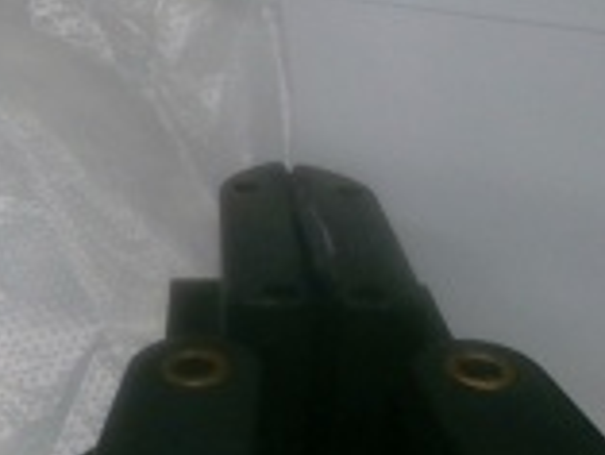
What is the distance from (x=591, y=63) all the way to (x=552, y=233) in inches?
1.44

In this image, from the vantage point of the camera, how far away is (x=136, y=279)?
0.12 m

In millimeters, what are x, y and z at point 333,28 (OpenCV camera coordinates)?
(5, -37, 155)

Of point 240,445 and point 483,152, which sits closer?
point 240,445

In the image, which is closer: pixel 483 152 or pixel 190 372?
pixel 190 372

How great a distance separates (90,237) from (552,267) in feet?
0.24

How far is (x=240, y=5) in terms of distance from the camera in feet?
0.46

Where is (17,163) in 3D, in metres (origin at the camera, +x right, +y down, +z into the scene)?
(-0.043, -0.010, 0.124)

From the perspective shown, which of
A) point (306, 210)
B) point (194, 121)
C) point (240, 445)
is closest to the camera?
point (240, 445)

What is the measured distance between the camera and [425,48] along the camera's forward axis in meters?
0.15

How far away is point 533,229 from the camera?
0.14 metres

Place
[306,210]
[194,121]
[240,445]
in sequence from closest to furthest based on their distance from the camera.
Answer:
[240,445], [306,210], [194,121]

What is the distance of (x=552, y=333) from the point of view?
0.430ft

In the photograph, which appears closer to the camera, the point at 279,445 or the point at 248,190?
the point at 279,445

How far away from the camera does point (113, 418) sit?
6.5cm

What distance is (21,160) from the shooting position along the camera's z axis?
0.408 feet

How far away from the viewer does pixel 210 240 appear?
0.12m

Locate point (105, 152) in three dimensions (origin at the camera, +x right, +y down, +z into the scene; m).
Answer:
(-0.030, -0.012, 0.127)

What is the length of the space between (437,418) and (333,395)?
13 mm

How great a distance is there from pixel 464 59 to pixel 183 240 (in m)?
0.07

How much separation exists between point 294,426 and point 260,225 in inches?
0.95

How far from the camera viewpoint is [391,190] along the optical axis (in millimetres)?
140
